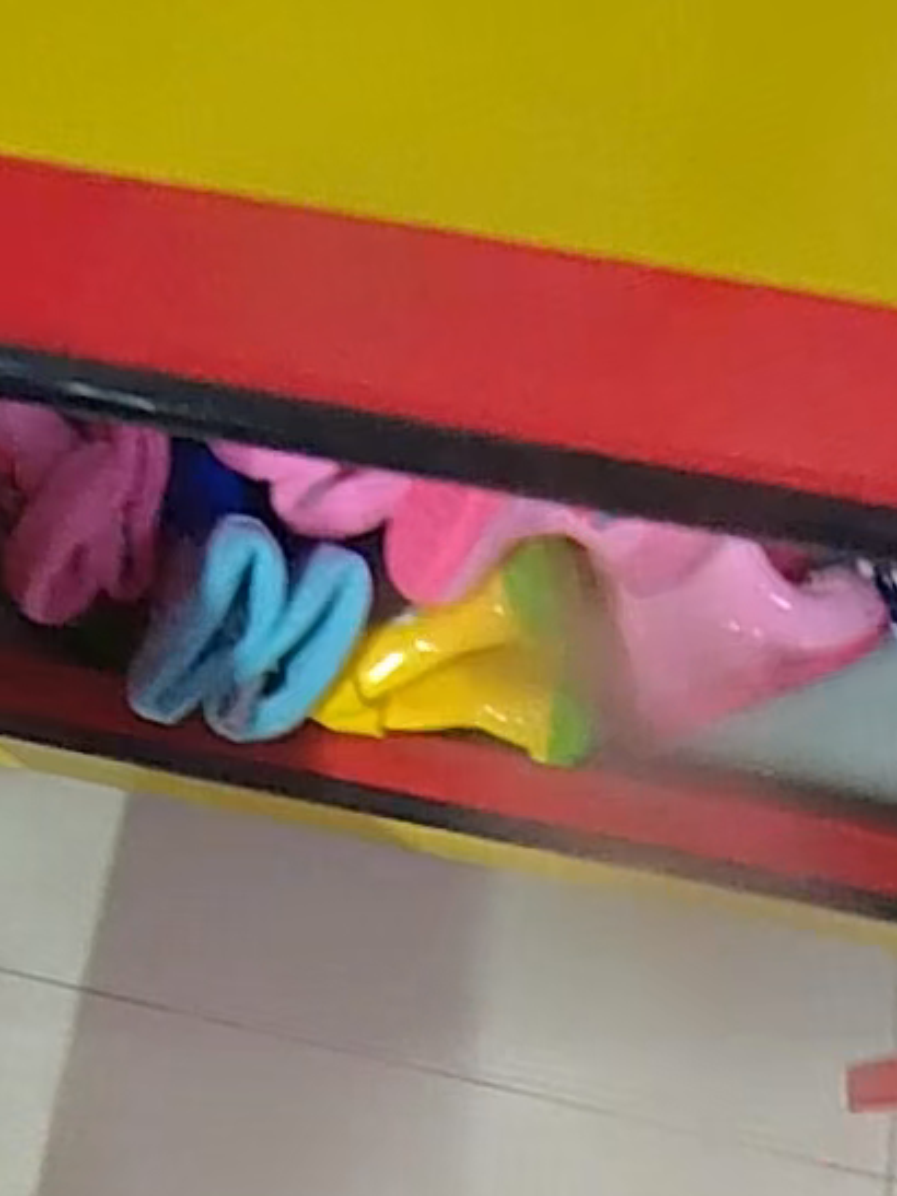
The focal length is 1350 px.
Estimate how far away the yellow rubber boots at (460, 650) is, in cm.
76.8
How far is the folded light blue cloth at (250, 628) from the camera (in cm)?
76.5
